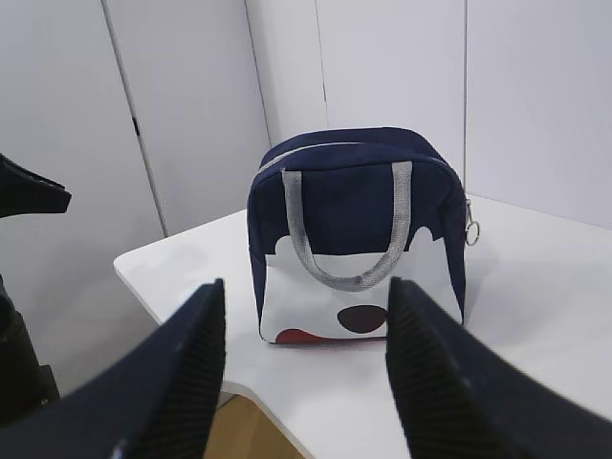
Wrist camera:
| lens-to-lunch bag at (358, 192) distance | 466 mm |
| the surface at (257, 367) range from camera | 527 mm |
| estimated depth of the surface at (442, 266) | 506 mm |
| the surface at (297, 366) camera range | 519 mm |
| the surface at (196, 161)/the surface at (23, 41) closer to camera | the surface at (23, 41) |
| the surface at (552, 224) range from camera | 748 mm |
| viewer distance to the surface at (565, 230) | 719 mm |
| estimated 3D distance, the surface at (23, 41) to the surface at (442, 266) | 944 mm |
